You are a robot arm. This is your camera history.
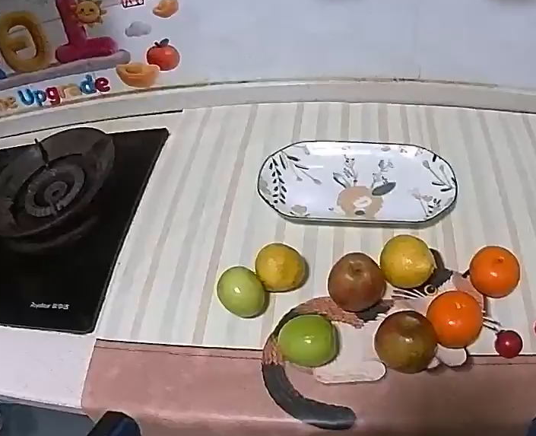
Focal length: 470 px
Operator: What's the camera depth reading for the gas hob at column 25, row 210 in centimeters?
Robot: 70.9cm
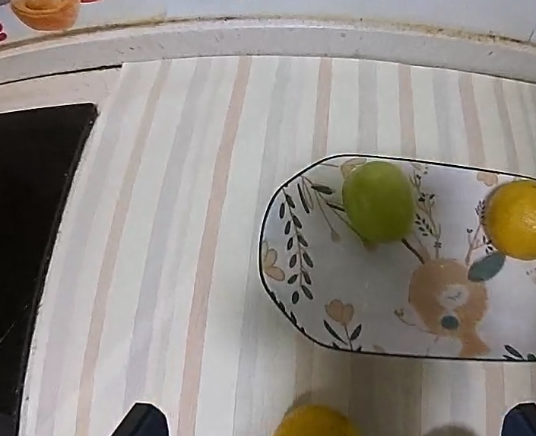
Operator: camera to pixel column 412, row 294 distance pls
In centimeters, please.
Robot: 33.2cm
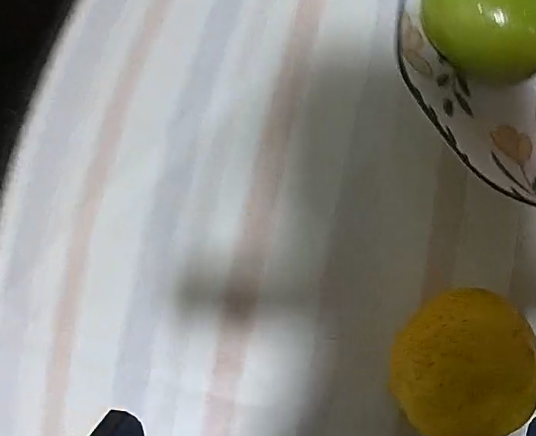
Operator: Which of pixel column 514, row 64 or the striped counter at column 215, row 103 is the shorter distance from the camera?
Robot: pixel column 514, row 64
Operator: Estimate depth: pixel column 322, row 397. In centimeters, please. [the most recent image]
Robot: 18.3cm
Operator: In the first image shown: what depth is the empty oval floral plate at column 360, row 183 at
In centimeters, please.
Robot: 66.1cm
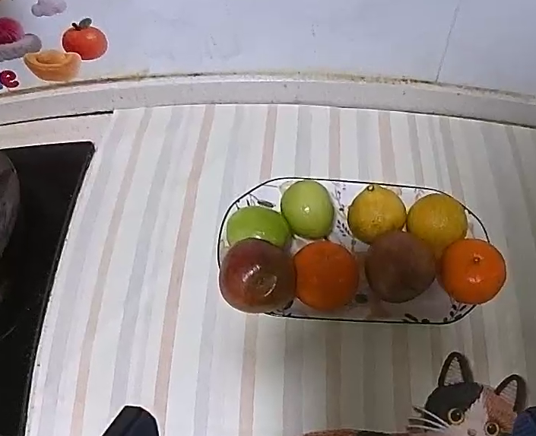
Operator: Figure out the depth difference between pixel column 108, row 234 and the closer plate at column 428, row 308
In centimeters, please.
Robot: 8.4cm
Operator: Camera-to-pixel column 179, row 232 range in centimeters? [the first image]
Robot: 65.6cm
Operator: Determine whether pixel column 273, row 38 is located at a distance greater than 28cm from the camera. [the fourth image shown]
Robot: yes
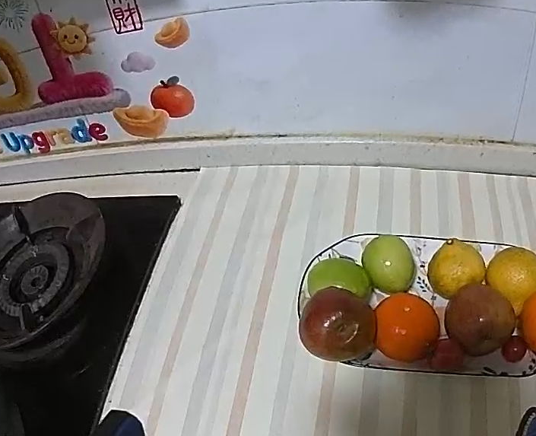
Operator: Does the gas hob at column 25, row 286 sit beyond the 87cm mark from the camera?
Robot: no
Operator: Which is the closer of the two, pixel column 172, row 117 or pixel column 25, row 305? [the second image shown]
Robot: pixel column 25, row 305
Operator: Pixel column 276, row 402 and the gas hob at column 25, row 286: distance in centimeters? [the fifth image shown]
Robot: 36.8cm
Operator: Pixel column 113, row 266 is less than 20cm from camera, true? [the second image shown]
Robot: no
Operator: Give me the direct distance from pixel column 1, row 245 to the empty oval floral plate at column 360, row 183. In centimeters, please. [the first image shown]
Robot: 59.1cm
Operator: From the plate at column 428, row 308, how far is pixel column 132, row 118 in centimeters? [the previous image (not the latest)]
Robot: 44.4cm
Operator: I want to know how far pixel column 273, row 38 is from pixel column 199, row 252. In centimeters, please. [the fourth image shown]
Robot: 26.4cm
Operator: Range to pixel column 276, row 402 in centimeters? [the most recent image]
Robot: 41.4cm
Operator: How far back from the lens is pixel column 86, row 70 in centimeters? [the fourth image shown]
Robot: 57.6cm
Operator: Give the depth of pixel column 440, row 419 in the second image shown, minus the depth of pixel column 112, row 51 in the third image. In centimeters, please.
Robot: 5.4cm
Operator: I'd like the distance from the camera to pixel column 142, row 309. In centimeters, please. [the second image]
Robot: 35.3cm
